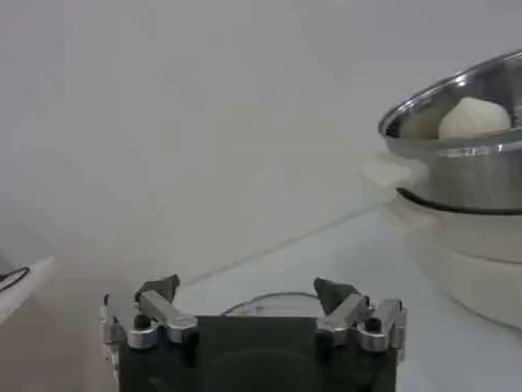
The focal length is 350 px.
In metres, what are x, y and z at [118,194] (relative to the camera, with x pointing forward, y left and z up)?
(0.698, 0.293, 0.003)

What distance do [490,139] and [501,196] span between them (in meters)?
0.05

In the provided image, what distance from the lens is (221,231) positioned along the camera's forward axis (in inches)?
29.15

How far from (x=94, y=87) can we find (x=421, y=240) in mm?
589

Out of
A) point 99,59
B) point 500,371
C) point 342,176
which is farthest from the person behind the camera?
point 342,176

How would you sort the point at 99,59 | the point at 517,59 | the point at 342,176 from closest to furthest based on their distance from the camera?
the point at 517,59
the point at 99,59
the point at 342,176

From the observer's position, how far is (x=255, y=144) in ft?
2.23

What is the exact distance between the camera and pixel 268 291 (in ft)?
2.08

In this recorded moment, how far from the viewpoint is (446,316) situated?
1.424 ft

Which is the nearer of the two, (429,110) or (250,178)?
(429,110)

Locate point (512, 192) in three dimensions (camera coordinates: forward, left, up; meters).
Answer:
(0.295, -0.198, 0.003)

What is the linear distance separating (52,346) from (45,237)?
30.5cm

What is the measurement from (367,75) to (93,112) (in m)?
0.51

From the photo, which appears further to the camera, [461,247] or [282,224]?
[282,224]

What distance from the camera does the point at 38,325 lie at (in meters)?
0.80

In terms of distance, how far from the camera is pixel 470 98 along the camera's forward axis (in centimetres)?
46.1

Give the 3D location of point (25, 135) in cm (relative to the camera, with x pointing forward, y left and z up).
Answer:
(64.5, 45.9, 11.8)

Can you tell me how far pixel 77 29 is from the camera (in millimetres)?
587

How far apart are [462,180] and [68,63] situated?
0.64 meters

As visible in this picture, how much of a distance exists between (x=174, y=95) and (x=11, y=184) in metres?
0.39

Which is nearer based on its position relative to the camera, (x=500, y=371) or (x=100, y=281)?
(x=500, y=371)

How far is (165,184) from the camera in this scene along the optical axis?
2.284 feet

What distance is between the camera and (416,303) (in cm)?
47.0
